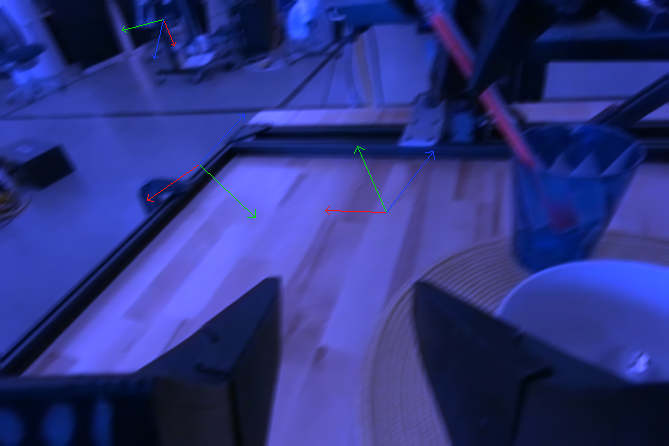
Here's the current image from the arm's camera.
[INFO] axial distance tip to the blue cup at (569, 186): 18.9 cm.
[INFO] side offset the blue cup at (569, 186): Right by 17.6 cm.
